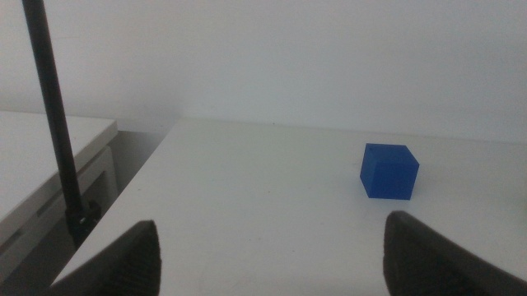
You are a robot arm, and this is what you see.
how far ahead along the gripper direction is the blue cube
Round it.
around 30 cm
What advance is still needed to bring the fingertips level with the black pole? Round it.
around 32 cm
What's the sideways correction so the jaws line up with the blue cube? Round it.
15 cm to the right
To get my fingers lined up with the black pole, which way and how far do I move sideways? Round it.
24 cm to the left
